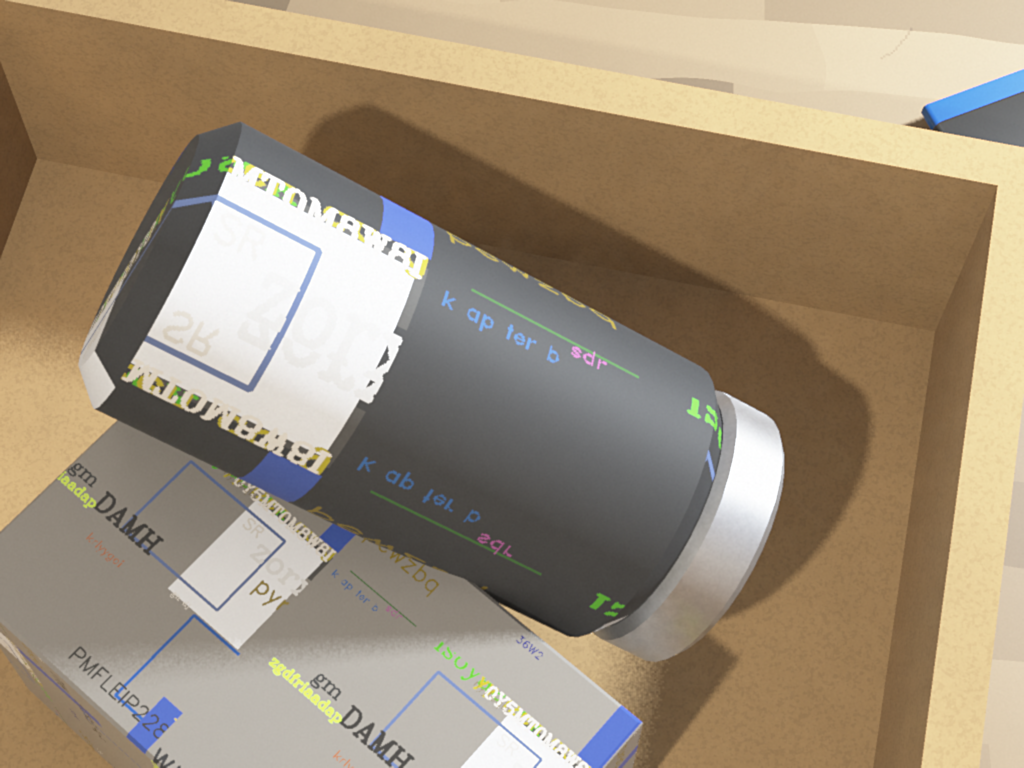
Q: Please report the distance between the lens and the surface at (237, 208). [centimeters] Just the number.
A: 37.6
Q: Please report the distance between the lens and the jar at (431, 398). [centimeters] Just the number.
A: 38.5
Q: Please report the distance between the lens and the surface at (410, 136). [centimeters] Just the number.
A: 49.2
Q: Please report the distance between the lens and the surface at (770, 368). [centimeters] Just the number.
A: 51.8
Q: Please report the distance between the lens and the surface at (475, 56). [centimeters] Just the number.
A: 47.1
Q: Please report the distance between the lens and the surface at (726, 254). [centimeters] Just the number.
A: 51.0
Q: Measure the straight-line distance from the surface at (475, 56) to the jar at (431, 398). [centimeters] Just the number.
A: 11.6
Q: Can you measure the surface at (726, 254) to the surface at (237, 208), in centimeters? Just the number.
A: 16.9
